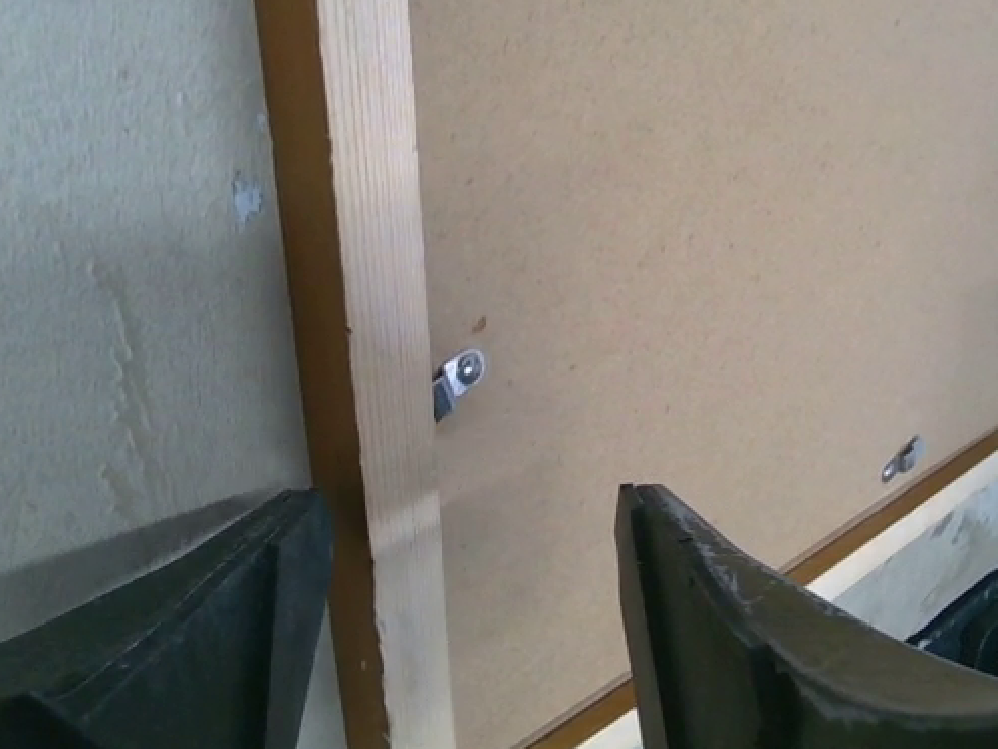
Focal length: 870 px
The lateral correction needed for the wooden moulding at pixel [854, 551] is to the right.
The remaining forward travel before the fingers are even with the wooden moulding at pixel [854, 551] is 68 mm.
